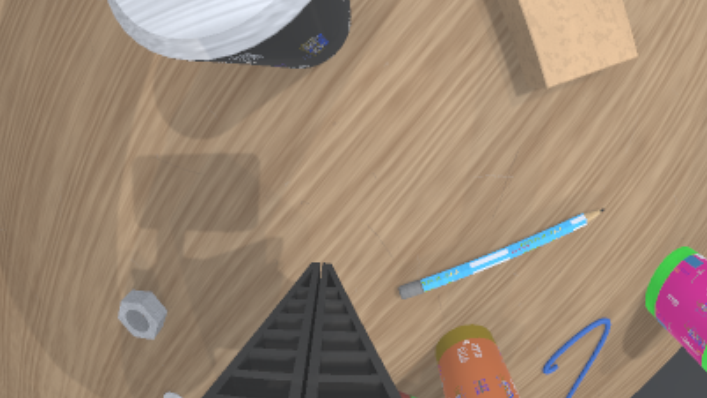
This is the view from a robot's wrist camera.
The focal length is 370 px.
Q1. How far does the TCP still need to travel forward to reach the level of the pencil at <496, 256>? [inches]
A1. 3.0

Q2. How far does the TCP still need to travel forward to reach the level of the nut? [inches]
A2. 3.2

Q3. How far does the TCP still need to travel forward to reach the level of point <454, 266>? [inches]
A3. 3.4

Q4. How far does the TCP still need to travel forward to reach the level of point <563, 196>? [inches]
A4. 3.2

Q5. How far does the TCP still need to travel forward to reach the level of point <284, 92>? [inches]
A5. 3.5

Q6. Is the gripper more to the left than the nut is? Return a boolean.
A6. false

